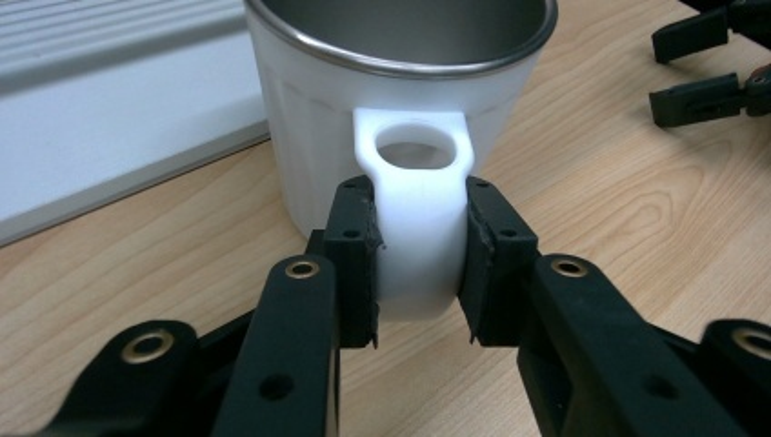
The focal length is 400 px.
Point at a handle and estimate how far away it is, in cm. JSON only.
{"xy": [415, 223], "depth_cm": 8.1}
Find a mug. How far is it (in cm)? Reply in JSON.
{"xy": [395, 75], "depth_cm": 8.3}
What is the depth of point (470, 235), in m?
0.085
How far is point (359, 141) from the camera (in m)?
0.086
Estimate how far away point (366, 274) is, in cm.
7.7
